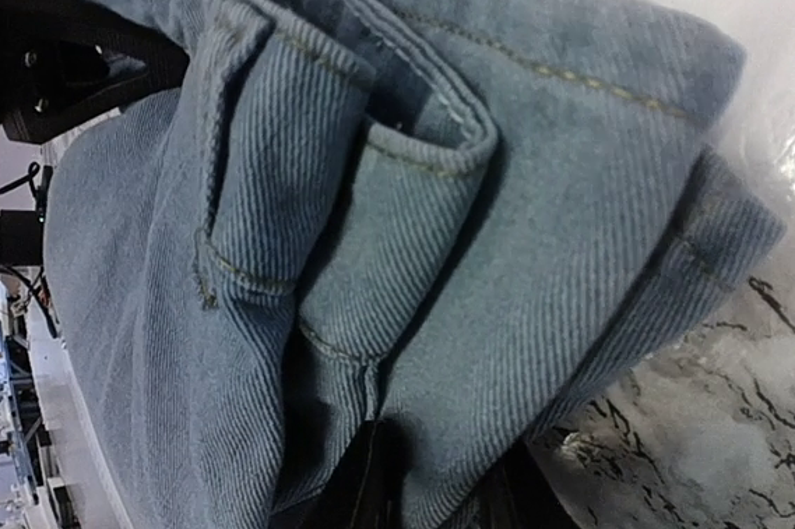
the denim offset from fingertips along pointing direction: 16 mm.
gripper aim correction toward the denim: 1 mm left / 50 mm up.
